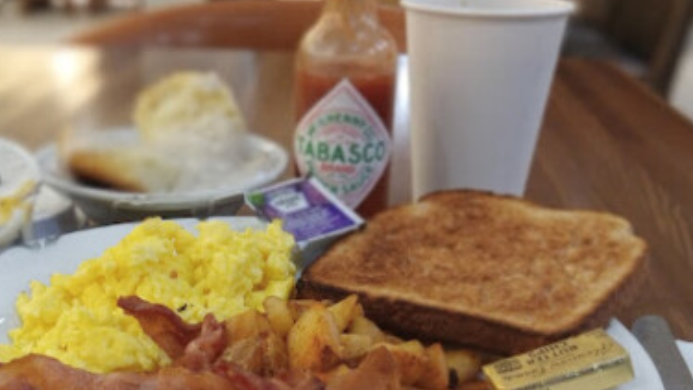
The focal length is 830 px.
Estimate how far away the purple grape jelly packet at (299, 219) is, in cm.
37.0
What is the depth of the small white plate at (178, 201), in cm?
41.1
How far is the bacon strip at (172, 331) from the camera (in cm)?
27.9
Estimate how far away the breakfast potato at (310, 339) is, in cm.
26.7
